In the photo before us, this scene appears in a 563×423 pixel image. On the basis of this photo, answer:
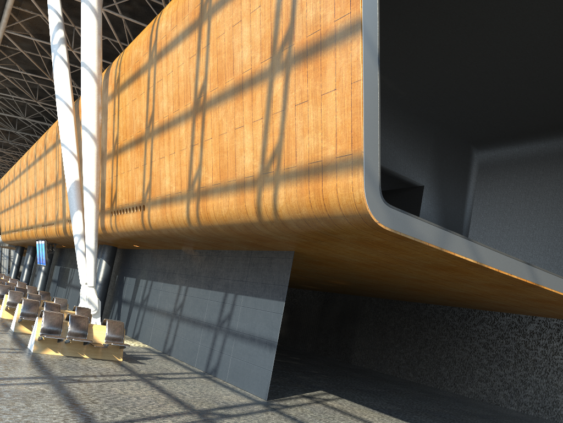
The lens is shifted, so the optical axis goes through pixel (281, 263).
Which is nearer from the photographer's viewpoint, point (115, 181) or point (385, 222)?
point (385, 222)

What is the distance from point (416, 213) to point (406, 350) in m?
6.90

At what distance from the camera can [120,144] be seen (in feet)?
43.7

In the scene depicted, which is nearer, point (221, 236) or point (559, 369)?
point (221, 236)

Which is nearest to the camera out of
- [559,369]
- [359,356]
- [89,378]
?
[89,378]

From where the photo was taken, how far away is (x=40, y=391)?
23.1 ft

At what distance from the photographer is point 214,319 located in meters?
11.9

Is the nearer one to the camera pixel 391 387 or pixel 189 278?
pixel 189 278

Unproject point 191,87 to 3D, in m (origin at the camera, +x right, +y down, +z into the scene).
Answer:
(-1.79, -3.50, 9.61)

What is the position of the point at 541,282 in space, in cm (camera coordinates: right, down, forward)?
(455, 32, 847)

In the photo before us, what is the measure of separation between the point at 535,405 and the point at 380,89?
1106cm

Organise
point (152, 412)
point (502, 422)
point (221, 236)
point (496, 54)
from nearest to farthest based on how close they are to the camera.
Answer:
point (152, 412), point (221, 236), point (496, 54), point (502, 422)

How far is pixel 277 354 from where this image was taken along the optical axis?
20.0 metres

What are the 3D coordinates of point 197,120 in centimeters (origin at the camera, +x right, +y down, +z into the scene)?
(-163, -280, 944)

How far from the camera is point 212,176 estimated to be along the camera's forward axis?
904 centimetres

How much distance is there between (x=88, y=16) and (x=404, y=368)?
16.6 metres

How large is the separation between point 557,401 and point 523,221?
5730 millimetres

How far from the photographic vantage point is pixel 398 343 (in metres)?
20.5

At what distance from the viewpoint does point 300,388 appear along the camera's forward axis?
39.8 feet

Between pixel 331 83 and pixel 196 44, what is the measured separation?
4.27m

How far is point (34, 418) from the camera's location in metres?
5.75

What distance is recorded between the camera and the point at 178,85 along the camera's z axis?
10.1m

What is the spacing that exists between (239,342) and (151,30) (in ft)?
24.6
